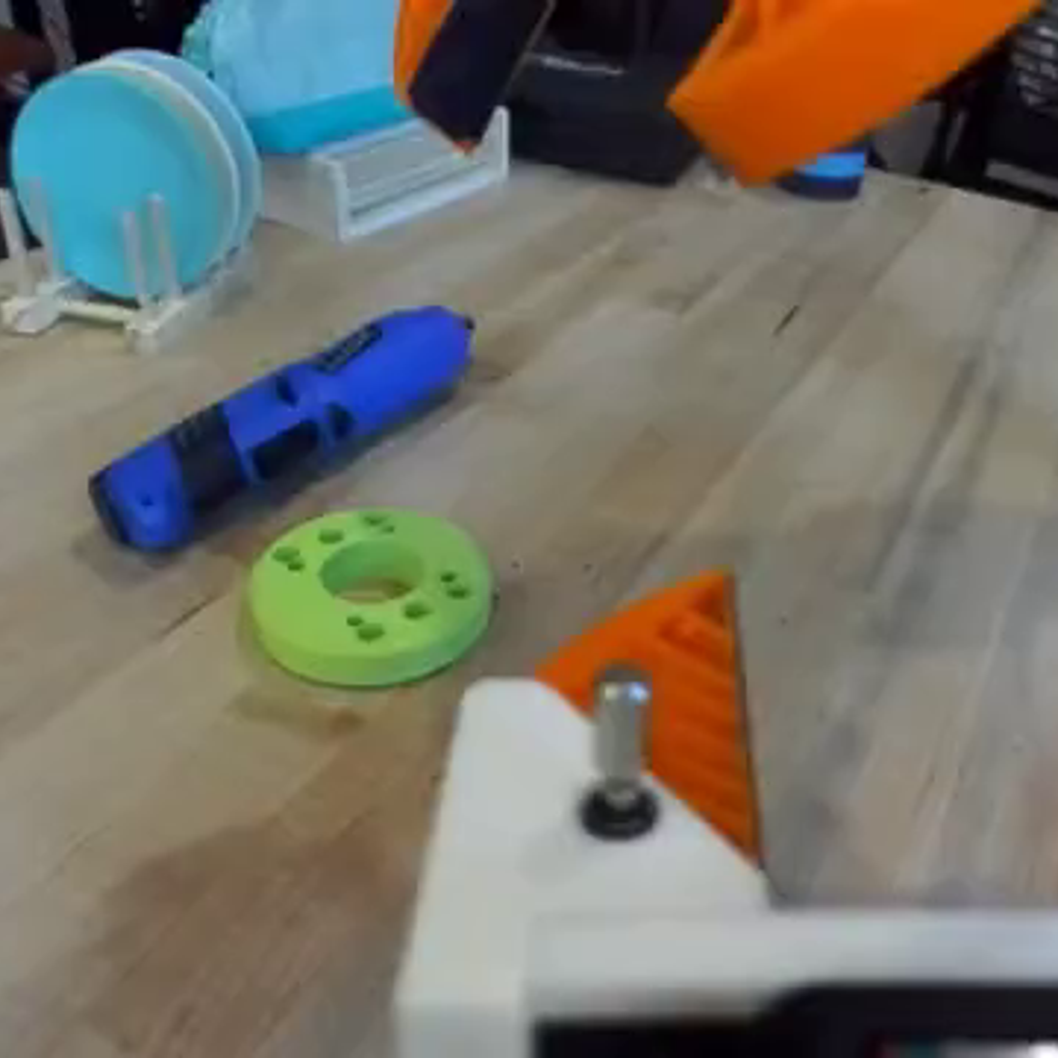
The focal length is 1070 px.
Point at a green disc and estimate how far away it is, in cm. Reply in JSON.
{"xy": [371, 583], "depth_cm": 42.3}
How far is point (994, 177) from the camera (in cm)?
169.7
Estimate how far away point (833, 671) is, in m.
0.41
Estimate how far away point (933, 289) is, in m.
0.73
